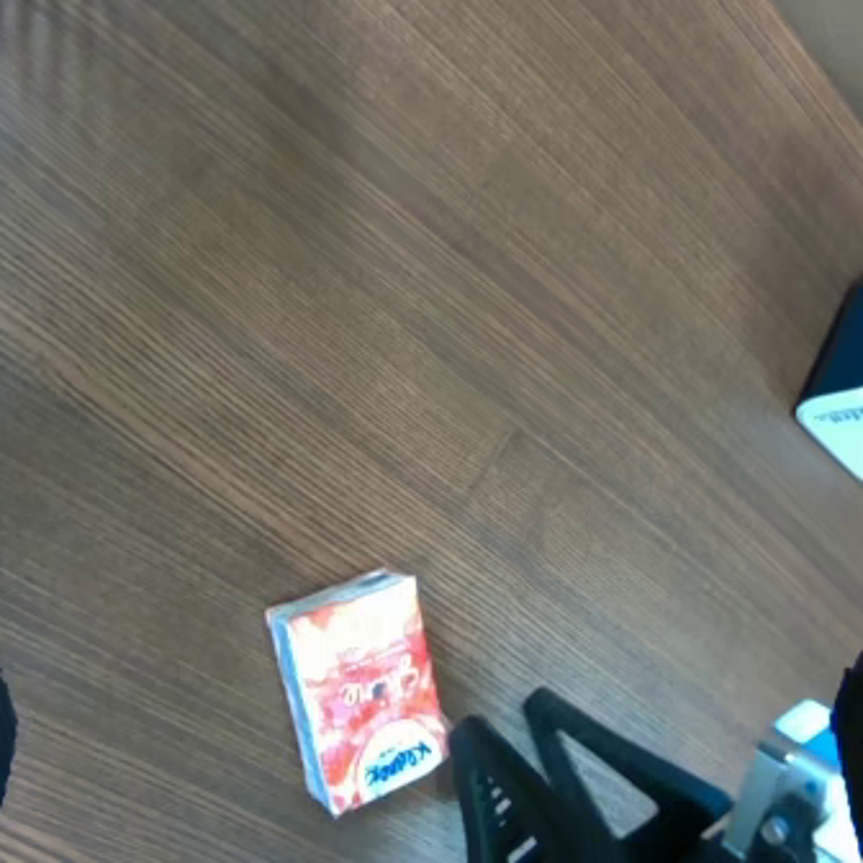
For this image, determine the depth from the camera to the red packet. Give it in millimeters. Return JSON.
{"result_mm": 293}
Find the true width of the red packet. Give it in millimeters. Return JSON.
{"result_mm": 53}
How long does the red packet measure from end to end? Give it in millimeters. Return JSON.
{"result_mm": 74}
